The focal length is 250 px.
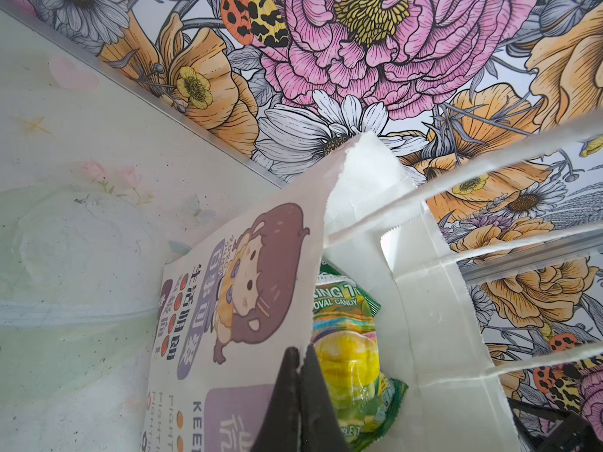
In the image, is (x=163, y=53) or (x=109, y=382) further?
(x=163, y=53)

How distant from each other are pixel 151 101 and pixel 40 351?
1.121 ft

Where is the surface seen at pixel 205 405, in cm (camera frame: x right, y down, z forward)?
(-5.3, 9.2, 14.2)

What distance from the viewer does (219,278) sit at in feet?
0.573

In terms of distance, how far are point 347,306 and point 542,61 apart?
0.424 m

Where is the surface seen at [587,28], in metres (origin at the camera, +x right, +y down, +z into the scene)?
(0.356, -0.230, 0.308)

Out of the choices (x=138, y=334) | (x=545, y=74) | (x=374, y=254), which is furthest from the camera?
(x=545, y=74)

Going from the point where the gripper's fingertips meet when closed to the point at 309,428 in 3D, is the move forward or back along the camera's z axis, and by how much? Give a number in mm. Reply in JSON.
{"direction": "back", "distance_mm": 33}

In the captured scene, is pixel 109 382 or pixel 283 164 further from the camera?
pixel 283 164

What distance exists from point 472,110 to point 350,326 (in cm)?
40.1

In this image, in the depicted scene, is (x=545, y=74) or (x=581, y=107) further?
(x=581, y=107)

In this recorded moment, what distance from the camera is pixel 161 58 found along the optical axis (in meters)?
0.374

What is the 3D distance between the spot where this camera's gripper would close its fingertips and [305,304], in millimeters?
20

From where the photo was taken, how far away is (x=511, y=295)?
2.257 ft

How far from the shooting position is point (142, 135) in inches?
14.19

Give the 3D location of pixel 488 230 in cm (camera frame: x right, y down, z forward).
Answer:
(46.0, 0.9, 62.4)

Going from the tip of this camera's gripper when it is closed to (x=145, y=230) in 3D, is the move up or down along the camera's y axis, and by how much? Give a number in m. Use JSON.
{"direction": "up", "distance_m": 0.043}

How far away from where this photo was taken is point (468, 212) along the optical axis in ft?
1.894

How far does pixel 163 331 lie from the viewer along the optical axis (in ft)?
0.808

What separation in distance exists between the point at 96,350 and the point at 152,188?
0.185 m

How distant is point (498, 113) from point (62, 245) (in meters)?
0.604

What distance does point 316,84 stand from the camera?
384 mm

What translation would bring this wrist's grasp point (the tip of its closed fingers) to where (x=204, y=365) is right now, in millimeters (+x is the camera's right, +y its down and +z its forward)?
(-56, 29, 56)

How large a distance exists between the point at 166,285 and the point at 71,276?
0.086m

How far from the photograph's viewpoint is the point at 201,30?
34.1cm

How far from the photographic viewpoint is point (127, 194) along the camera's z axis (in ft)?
1.042

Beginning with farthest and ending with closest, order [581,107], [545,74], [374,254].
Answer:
[581,107] → [545,74] → [374,254]
